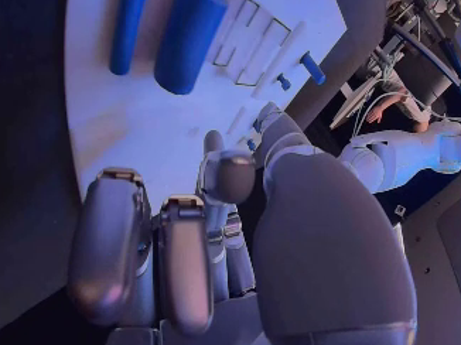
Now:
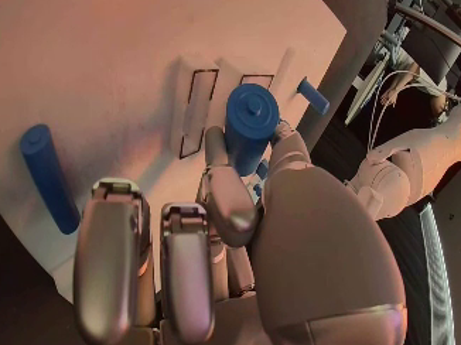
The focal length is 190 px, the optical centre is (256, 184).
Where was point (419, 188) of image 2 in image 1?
[391, 178]
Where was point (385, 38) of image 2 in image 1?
[380, 57]
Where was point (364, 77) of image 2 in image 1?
[353, 87]
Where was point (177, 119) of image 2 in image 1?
[220, 30]
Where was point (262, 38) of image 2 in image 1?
[286, 2]
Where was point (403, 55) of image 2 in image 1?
[394, 78]
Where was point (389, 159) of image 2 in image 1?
[369, 146]
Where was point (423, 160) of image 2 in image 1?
[398, 155]
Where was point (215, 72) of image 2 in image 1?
[257, 6]
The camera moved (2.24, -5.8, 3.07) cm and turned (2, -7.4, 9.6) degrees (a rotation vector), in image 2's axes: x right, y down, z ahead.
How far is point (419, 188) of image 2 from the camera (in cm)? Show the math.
Match in image 1: (391, 178)
Lens distortion: too large to triangulate
Depth by eye ≈ 29.0 cm
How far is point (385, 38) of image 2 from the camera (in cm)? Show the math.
Match in image 1: (380, 57)
Lens distortion: too large to triangulate
Depth by eye ≈ 95.0 cm
